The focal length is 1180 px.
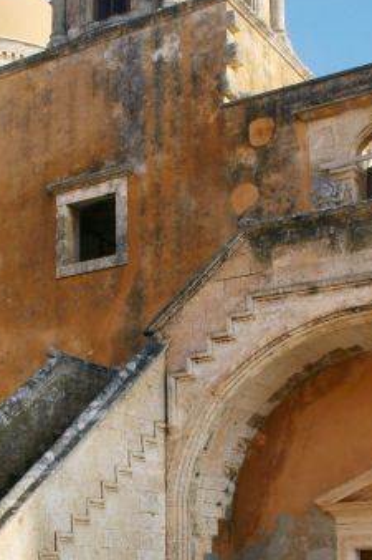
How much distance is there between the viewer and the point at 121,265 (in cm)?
1513

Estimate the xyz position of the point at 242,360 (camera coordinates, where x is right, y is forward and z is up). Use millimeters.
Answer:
(596, 12645, -855)

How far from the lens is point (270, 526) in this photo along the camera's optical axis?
44.2ft

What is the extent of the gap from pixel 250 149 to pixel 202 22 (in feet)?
6.50

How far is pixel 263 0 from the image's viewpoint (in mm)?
19775

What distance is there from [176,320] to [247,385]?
1113 mm

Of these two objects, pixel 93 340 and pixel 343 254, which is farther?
pixel 93 340

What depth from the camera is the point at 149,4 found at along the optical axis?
18428mm

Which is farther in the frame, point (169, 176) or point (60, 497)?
point (169, 176)

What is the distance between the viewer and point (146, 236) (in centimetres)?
1502

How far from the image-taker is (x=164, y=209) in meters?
14.9

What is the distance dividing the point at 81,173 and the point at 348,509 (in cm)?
582

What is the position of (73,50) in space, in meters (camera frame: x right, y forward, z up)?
(-1.54, 16.32, 3.13)

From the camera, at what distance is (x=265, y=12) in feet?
65.1

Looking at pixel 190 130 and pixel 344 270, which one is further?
pixel 190 130

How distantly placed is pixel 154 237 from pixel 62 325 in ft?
5.79

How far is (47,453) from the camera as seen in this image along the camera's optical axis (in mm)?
11430

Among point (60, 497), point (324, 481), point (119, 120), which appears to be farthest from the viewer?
point (119, 120)

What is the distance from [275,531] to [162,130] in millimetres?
5235

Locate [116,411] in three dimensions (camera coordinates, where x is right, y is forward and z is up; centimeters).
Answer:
(-72, 1219, -136)

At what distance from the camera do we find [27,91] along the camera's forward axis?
659 inches

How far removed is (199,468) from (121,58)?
5858 millimetres

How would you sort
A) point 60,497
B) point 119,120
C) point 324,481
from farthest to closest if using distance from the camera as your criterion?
point 119,120
point 324,481
point 60,497
